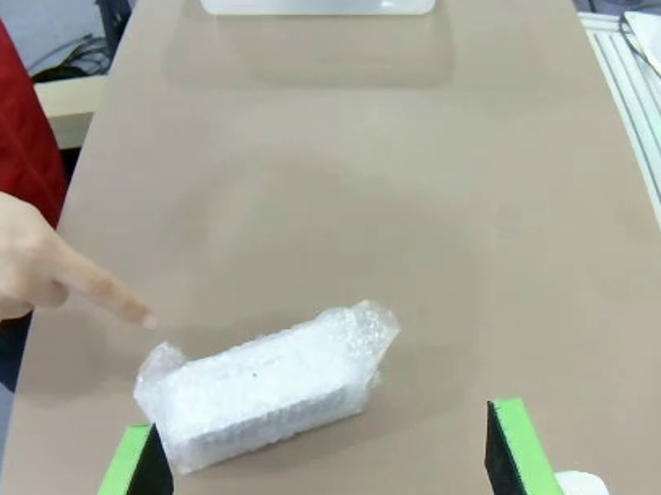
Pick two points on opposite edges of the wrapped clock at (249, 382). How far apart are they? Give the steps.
Actual size ≈ 17.7 cm
Edges: (148, 418), (398, 330)
Apparent size = √((398 - 148)² + (418 - 330)²) = 265 px
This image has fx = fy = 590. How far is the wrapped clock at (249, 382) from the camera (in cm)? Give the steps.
Depth = focal length × actual size / apparent size = 590 × 17.7 / 265 = 39.4 cm
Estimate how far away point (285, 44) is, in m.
0.668
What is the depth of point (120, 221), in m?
0.548
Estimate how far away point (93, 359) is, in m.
0.477
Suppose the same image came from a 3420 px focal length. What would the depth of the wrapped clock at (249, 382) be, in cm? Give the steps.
Depth = focal length × actual size / apparent size = 3420 × 17.7 / 265 = 228.4 cm
